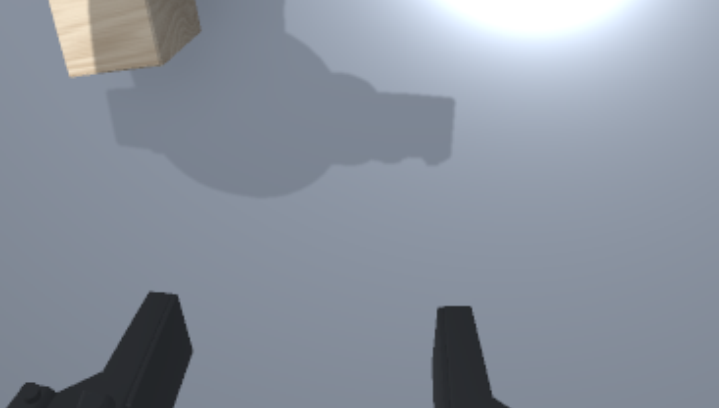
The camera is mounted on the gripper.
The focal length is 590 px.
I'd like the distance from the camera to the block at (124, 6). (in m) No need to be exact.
0.16 m
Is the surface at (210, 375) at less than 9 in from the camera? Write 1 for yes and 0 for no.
0
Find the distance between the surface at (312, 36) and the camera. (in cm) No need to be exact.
19 cm
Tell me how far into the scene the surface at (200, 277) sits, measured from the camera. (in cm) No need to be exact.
26 cm
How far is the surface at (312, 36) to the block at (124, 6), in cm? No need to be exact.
7 cm
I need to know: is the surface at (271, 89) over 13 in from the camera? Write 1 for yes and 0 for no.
0
